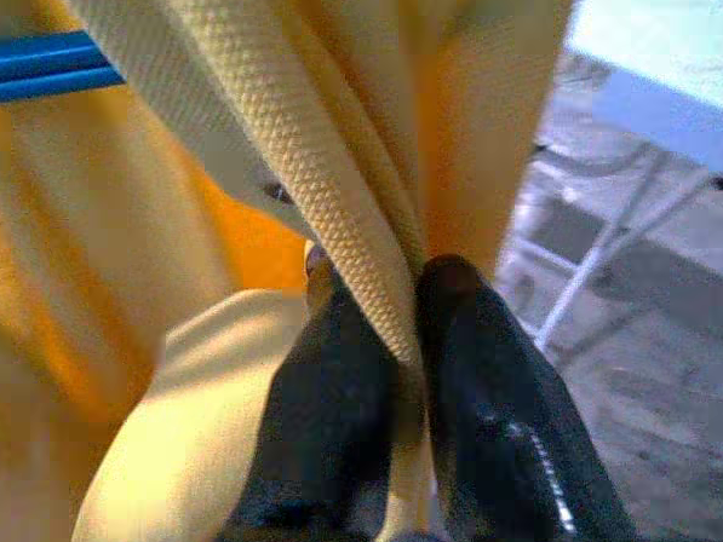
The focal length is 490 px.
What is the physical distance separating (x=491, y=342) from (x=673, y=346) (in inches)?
46.69

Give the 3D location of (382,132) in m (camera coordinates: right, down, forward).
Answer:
(0.003, -0.020, 0.071)

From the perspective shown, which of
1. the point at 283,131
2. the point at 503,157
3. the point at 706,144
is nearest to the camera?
the point at 283,131

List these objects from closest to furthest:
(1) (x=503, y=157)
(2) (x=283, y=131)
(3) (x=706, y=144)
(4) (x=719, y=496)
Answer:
(2) (x=283, y=131), (1) (x=503, y=157), (3) (x=706, y=144), (4) (x=719, y=496)

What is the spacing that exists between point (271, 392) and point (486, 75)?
0.197 feet

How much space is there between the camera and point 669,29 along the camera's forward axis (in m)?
0.40

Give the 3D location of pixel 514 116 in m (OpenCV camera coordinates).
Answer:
(0.026, -0.027, 0.084)

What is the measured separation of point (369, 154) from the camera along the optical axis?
2.57 inches

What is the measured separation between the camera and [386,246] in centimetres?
6.5

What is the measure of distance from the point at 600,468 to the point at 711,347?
1244mm

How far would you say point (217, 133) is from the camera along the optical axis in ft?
0.22

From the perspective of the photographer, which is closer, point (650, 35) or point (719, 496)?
point (650, 35)

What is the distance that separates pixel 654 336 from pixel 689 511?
0.34m

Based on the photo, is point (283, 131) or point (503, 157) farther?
point (503, 157)

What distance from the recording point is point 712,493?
2.898 ft

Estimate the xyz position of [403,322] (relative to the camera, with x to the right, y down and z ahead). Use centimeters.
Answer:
(0.6, 0.7, 6.7)

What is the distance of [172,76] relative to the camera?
0.202ft

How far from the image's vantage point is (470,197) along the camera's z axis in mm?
92

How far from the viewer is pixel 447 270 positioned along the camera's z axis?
7.5 centimetres

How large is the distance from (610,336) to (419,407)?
3.591 feet

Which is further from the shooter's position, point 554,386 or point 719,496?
point 719,496

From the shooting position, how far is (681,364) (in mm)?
1016

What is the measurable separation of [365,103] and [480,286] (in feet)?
0.10
